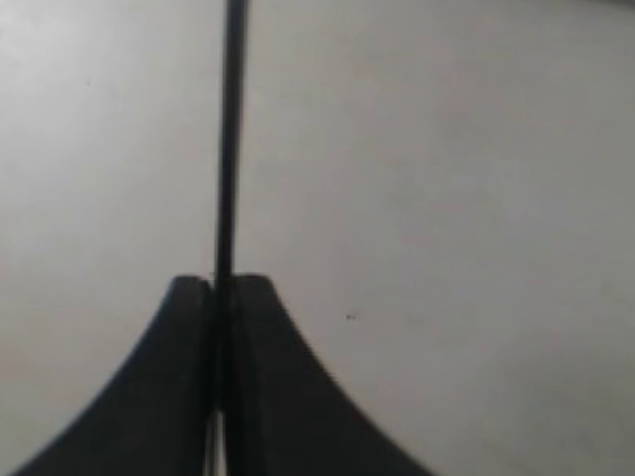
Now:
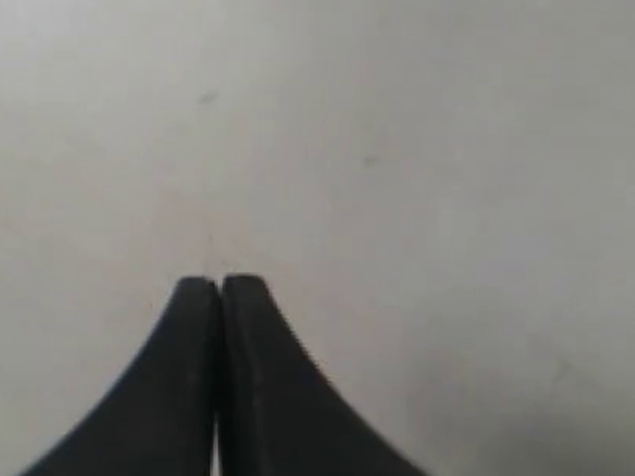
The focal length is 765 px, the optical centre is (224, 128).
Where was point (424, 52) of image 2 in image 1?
[395, 194]
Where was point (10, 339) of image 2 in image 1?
out of view
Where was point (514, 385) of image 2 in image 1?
out of view
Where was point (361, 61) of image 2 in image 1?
[344, 205]
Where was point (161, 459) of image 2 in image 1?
on the gripper
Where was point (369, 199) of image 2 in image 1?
[364, 325]
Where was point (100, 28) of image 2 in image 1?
[123, 191]
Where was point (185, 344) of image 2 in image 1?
on the gripper
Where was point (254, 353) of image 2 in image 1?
on the gripper
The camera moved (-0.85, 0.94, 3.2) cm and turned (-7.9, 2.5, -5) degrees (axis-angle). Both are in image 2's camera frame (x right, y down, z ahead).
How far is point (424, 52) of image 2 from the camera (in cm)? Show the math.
Same point in image 1: (395, 194)
Lens distortion: small
Corrected for the turn = (395, 194) rotated by (7.9, -2.5, 5) degrees = (358, 101)
Disparity in x = 358 - 424 = -66 px
Pixels from centre = 358 - 224 = 134 px
Depth = (focal length * move right - pixels from centre * move ahead) / disparity = (765 * (-0.85) - 134 * 3.2) / (-66) = (-650.25 - 428.8) / (-66) = -1079.05 / (-66) = 16.3 cm
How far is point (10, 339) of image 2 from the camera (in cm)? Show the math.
Same point in image 1: out of view, so can't triangulate
Depth by eye ≈ 19.6 cm
